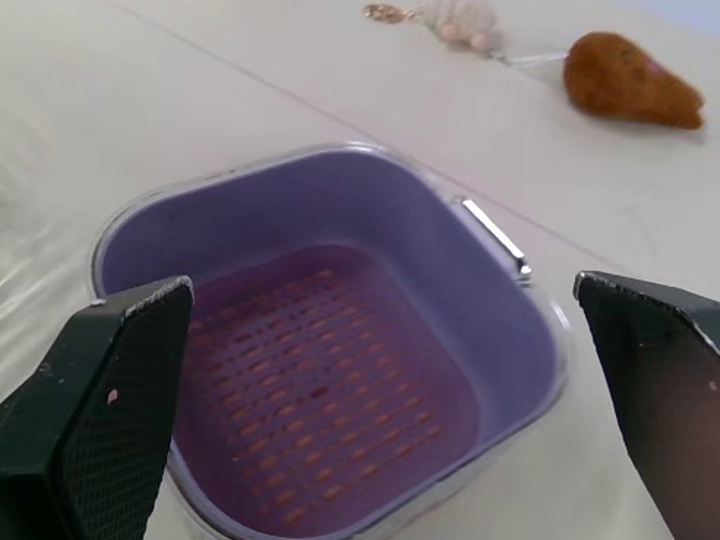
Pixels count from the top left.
- Report the depth value at the spot at column 253, row 502.
- 21.4 cm
- Report the depth value at the spot at column 447, row 35.
- 48.9 cm
- Report the depth value at the spot at column 387, row 455.
- 23.4 cm
- Report the depth value at the spot at column 632, row 264.
- 34.5 cm
- Report the depth value at the spot at column 218, row 445.
- 22.5 cm
- Report the depth value at the spot at column 101, row 523.
- 6.5 cm
